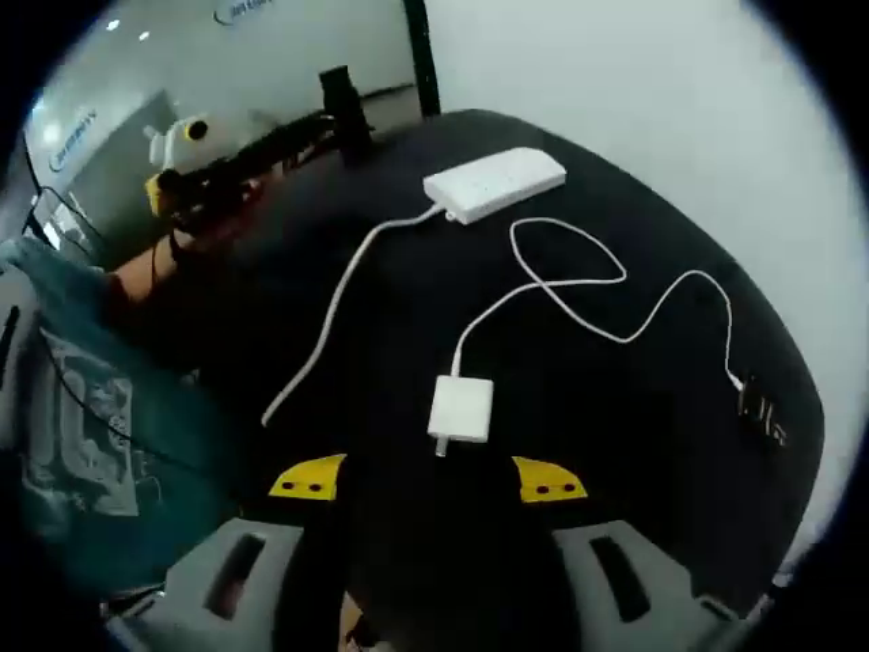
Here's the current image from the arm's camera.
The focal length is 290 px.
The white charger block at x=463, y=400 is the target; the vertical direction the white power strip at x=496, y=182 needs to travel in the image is down.
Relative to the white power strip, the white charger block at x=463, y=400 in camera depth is closer.
